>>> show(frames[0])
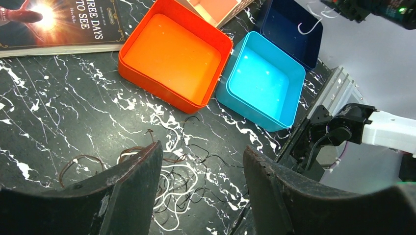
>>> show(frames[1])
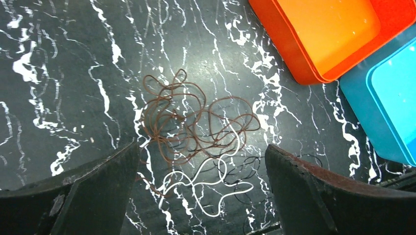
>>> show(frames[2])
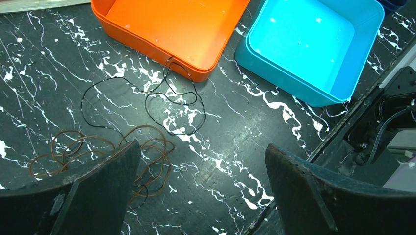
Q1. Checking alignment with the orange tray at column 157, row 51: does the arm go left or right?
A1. left

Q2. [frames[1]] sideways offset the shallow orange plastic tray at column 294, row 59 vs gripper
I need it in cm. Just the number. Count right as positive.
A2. 13.8

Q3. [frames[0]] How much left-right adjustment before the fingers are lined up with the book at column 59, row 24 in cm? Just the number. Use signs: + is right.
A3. -26.0

